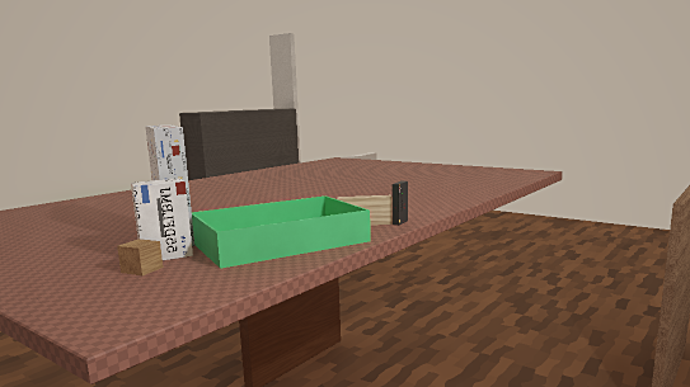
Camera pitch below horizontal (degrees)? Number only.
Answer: 10
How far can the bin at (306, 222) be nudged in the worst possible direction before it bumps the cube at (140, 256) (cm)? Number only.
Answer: 7.4
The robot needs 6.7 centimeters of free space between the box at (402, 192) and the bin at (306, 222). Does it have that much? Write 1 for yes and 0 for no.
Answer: 1
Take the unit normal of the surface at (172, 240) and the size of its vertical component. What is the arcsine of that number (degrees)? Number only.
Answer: 0
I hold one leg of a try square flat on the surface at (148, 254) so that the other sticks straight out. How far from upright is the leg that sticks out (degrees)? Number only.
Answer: 89
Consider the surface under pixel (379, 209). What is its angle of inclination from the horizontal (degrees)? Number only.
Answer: 90
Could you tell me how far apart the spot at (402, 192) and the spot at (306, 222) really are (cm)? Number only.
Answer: 25.7
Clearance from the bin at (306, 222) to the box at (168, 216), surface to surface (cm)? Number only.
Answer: 1.8
